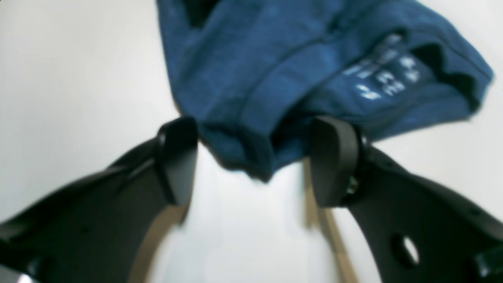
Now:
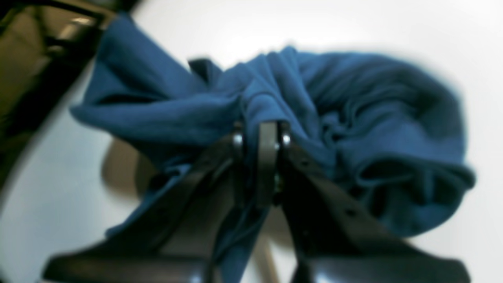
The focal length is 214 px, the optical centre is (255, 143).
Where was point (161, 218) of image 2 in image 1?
on the gripper
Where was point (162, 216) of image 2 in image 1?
on the gripper
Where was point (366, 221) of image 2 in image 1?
on the gripper
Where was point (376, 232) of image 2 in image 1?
on the gripper
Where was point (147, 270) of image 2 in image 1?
on the gripper
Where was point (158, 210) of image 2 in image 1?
on the gripper
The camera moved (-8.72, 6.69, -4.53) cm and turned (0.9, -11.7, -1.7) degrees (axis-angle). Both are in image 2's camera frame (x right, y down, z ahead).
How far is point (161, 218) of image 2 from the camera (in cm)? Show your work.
In image 1: it moves with the camera, so can't triangulate
Estimated depth ≈ 5.9 cm
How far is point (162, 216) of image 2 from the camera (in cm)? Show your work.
In image 1: it moves with the camera, so can't triangulate
Estimated depth ≈ 5.9 cm
